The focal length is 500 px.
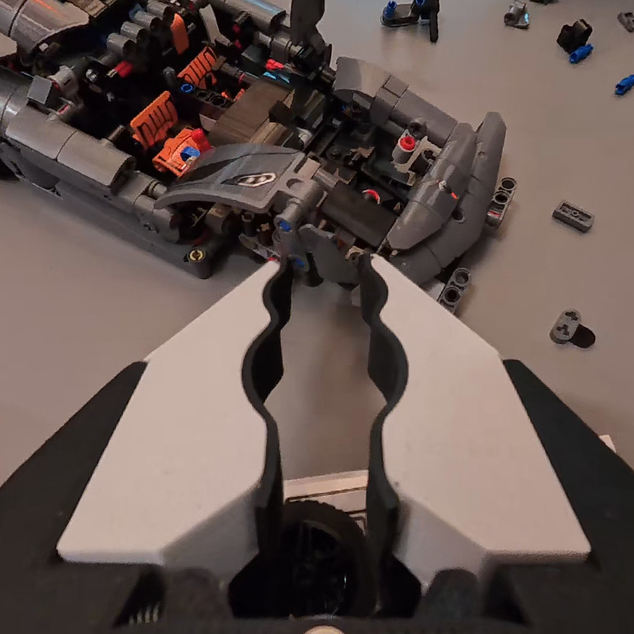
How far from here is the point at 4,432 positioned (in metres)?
0.183

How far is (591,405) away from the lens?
0.180m

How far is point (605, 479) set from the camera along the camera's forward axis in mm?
71

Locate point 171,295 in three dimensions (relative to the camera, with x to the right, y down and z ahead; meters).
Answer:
(-0.059, -0.009, 0.207)

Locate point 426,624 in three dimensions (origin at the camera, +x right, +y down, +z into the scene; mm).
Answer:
(11, 32, 52)

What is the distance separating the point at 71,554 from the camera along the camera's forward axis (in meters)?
0.063

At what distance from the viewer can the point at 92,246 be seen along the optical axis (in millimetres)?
221

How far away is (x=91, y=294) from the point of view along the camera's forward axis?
20.9 cm

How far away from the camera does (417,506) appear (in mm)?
68

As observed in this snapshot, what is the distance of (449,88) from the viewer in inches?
10.34

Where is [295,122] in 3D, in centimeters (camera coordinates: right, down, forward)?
(-0.8, -7.5, 19.0)

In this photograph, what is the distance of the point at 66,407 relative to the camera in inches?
7.34
